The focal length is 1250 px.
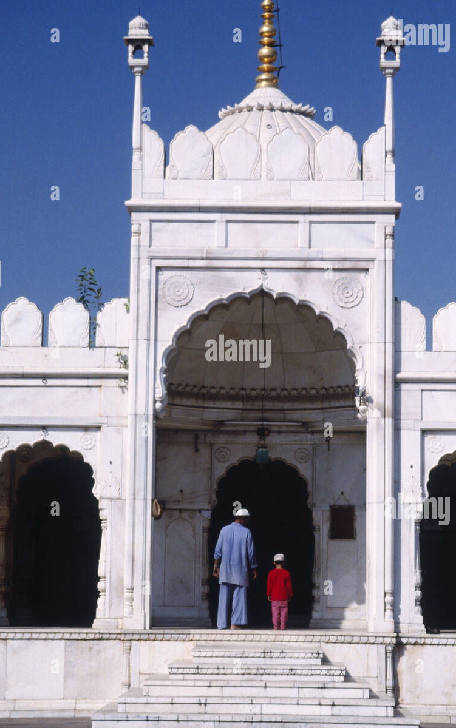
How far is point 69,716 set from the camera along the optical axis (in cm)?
1535

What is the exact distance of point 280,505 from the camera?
1863 centimetres

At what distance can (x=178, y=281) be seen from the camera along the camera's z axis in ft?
52.6

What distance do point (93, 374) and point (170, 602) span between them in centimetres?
358

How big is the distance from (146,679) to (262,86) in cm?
919

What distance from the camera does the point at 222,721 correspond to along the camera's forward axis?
1344cm

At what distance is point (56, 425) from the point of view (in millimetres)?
16119

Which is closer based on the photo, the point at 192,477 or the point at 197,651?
the point at 197,651

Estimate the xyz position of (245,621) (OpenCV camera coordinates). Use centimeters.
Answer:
(23, 335, 1618)

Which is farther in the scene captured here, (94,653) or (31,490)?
(31,490)

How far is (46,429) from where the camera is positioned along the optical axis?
1617 centimetres

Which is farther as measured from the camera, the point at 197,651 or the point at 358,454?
the point at 358,454

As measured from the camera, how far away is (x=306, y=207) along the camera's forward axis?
16035 mm

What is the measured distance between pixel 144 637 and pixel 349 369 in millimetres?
4731

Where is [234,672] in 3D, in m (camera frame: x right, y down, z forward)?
(0.07, 3.65, 14.68)

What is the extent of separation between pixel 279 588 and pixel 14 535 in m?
4.47

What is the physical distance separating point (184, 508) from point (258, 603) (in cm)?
223

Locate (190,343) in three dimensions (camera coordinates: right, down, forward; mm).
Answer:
(-514, -282, 17307)

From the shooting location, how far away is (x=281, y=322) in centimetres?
1771

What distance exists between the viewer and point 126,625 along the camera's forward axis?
15486 millimetres

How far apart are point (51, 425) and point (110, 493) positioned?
1166mm
